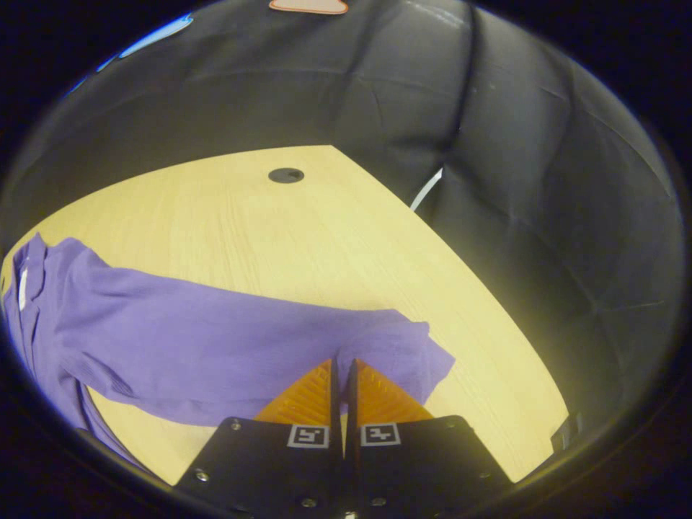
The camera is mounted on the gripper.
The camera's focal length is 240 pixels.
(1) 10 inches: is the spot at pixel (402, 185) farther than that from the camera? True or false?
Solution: true
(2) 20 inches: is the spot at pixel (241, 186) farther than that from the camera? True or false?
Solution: false
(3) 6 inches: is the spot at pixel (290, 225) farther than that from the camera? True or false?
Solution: true
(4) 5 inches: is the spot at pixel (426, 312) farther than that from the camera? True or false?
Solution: true
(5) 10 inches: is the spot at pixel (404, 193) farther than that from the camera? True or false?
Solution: true
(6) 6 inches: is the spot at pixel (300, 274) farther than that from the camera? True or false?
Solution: true
